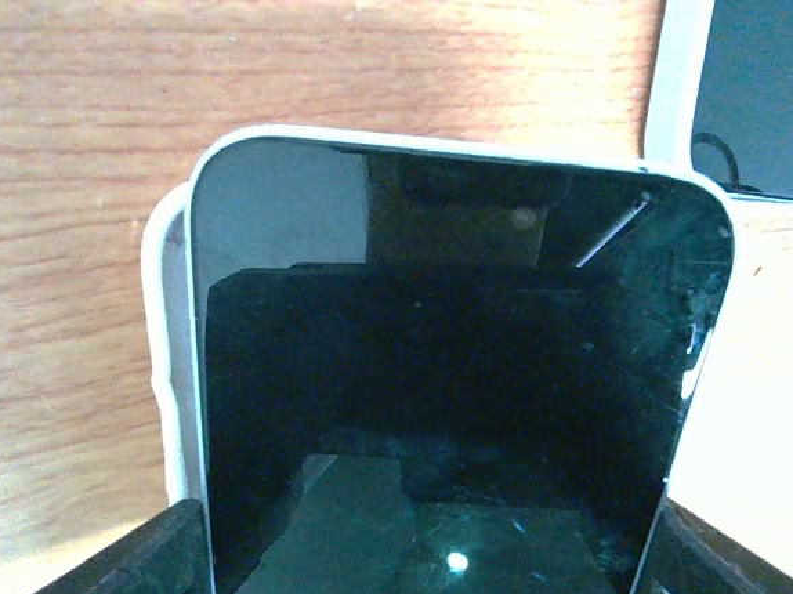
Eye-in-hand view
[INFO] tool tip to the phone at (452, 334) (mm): 41
